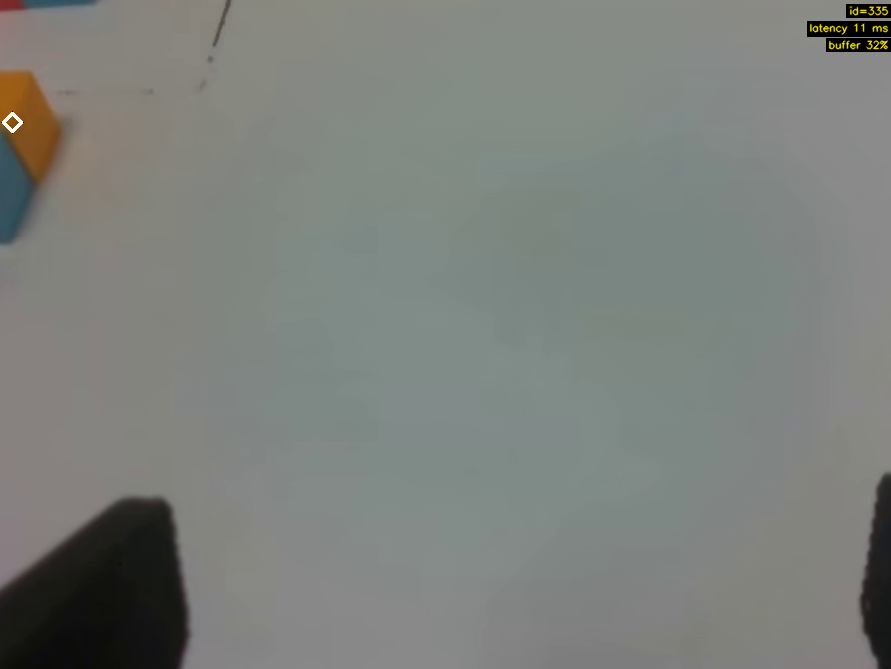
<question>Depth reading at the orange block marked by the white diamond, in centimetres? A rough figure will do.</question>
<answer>40 cm</answer>
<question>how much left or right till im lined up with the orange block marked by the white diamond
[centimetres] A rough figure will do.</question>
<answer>20 cm to the left</answer>
